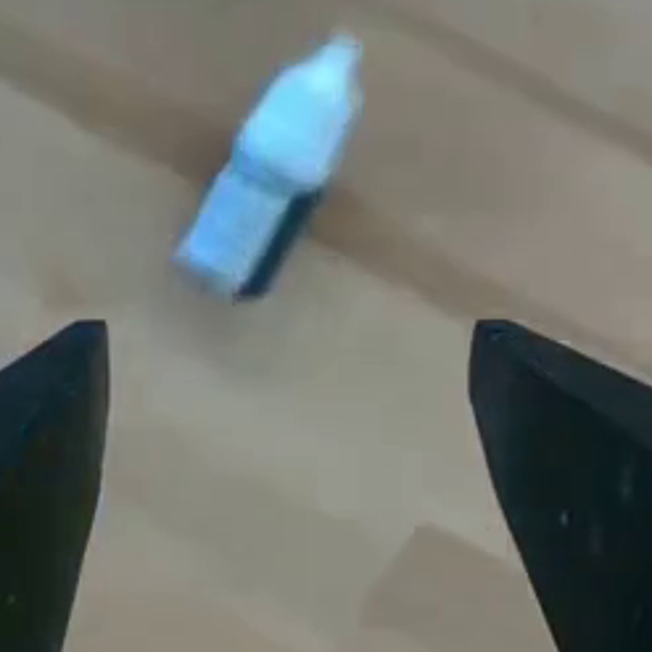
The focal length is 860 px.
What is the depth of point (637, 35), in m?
0.152
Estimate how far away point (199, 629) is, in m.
0.196
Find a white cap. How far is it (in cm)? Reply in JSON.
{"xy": [299, 128], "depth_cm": 14.6}
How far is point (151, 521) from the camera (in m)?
0.189
